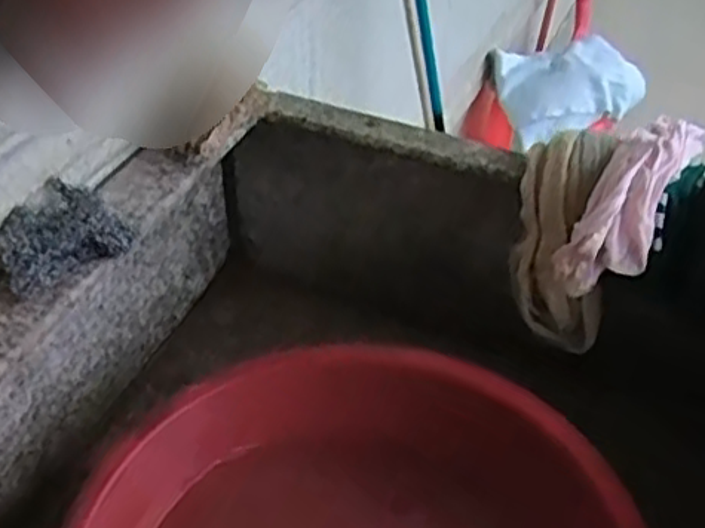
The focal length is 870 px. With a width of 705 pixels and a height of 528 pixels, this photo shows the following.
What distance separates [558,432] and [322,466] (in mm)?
178

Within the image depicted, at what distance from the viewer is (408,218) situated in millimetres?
788

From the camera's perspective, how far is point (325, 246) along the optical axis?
849mm

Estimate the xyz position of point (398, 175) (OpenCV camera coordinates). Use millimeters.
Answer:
(40, -77, 757)

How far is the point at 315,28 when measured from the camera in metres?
0.943

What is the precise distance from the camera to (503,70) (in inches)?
68.26

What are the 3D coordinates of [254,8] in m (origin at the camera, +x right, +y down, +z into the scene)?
(-0.096, -0.251, 0.850)

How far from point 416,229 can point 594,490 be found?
11.62 inches

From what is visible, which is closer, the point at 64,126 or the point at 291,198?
the point at 64,126

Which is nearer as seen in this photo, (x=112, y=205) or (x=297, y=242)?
(x=112, y=205)

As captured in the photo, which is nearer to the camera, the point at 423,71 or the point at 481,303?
the point at 481,303

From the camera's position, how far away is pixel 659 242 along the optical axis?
63.3 cm

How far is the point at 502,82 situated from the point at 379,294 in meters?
0.984

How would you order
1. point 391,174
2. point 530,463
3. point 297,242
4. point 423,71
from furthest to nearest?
point 423,71, point 297,242, point 391,174, point 530,463

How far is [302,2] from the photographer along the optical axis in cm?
89.6

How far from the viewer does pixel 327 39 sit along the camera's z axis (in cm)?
96.3

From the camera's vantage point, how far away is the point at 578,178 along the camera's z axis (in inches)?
25.93

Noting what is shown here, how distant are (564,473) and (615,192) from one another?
8.03 inches

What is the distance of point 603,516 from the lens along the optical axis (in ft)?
1.921

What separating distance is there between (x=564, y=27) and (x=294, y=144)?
53.02 inches

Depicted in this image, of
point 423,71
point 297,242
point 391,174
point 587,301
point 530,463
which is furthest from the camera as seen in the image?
point 423,71

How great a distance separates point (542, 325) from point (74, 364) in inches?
15.25

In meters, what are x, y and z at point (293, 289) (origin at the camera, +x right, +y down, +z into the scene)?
(-0.061, 0.027, 0.896)
